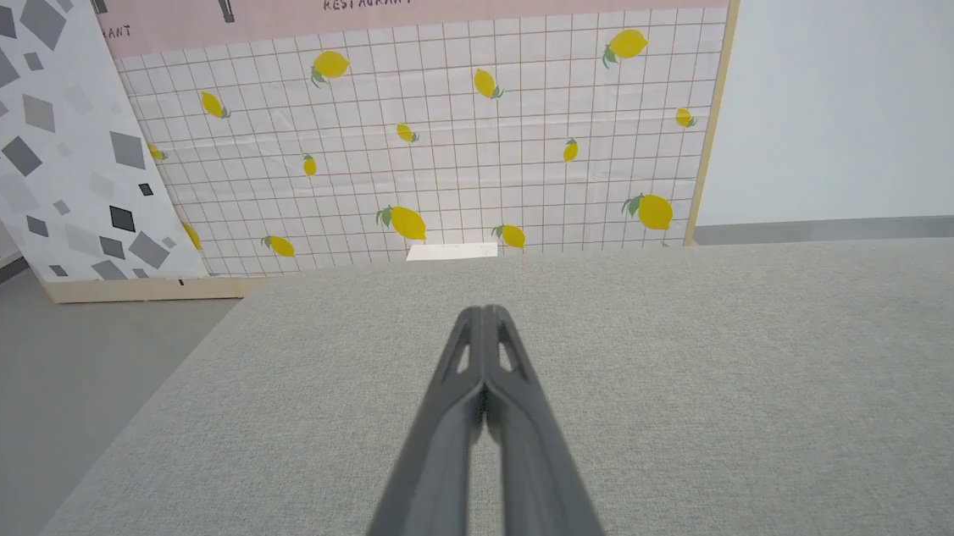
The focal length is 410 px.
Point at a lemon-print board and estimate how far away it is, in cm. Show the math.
Pixel: (357, 142)
Opposite edges: (153, 153), (709, 113)
Span in pixels = √((709 - 153)² + (153 - 113)²) = 557 px
Actual span ≈ 125.4 cm
Distance from the camera = focal length × actual span / span in pixels = 410 × 125.4 / 557 = 92.3 cm
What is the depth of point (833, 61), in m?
0.921
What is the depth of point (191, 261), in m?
1.124
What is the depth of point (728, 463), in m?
0.247
